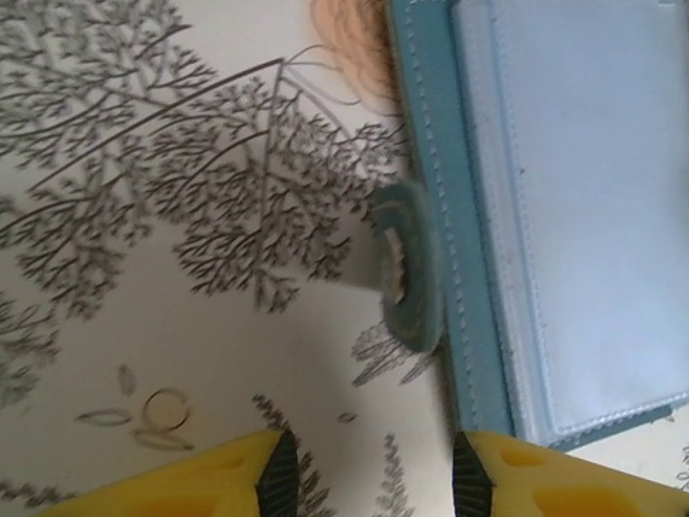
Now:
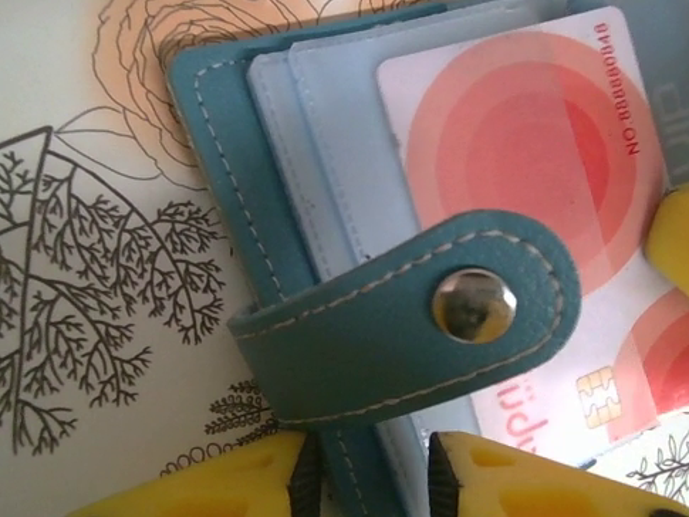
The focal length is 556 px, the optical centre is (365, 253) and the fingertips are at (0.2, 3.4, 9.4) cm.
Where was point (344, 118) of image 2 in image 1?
[526, 58]
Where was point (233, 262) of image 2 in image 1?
[410, 174]
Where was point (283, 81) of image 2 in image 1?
[483, 19]
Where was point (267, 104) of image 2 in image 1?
[468, 34]
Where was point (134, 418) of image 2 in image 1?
[338, 292]
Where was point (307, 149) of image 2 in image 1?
[492, 75]
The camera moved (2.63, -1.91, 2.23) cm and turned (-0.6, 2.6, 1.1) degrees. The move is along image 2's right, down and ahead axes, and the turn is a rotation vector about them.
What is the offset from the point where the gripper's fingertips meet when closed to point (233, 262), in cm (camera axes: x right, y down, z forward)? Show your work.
Match in image 1: (410, 174)
Lens distortion: small
With the camera's turn undone = (410, 174) rotated by (0.6, -2.6, -1.1) degrees = (383, 168)
Disparity in x = 383 - 233 = 150 px
Pixels from centre = 383 - 365 = 18 px
Depth = (focal length * move right - pixels from centre * move ahead) / disparity = (556 * 2.63 - 18 * 2.23) / 150 = (1462.28 - 40.14) / 150 = 1422.14 / 150 = 9.5 cm
Right of the camera = (x - centre x) * depth / focal length = (233 - 365) * 9.5 / 556 = -2.3 cm
Down from the camera = (y - centre y) * depth / focal length = (262 - 253) * 9.5 / 556 = 0.2 cm
Offset = (right, down, depth) - fingertips = (-2.3, 0.2, 9.5) - (0.2, 3.4, 9.4) = (-2.5, -3.2, 0.1) cm
Is that point where the fingertips would close? no
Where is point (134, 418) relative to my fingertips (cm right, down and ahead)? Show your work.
Match in image 1: (338, 292)
Lens distortion: small
With the camera's turn undone = (338, 292) rotated by (0.6, -2.6, -1.1) degrees = (313, 287)
Disparity in x = 313 - 134 = 179 px
Pixels from centre = 313 - 365 = -52 px
Depth = (focal length * move right - pixels from centre * move ahead) / disparity = (556 * 2.63 - (-52) * 2.23) / 179 = (1462.28 - (-115.96)) / 179 = 1578.24 / 179 = 8.8 cm
Right of the camera = (x - centre x) * depth / focal length = (134 - 365) * 8.8 / 556 = -3.7 cm
Down from the camera = (y - centre y) * depth / focal length = (418 - 253) * 8.8 / 556 = 2.6 cm
Offset = (right, down, depth) - fingertips = (-3.7, 2.6, 8.8) - (0.2, 3.4, 9.4) = (-3.9, -0.8, -0.6) cm
Is that point where the fingertips would close? maybe
